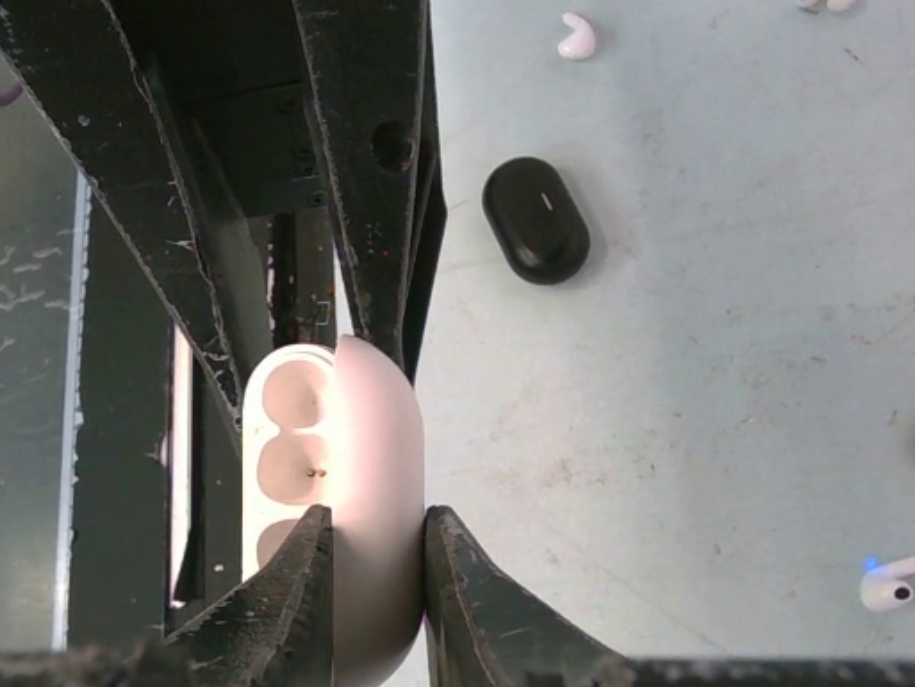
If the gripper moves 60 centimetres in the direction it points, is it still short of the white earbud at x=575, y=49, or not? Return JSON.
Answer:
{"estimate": false}
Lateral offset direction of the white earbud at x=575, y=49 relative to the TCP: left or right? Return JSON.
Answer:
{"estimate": "right"}
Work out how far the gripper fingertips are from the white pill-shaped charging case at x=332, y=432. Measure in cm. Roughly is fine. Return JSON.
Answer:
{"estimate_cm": 2}
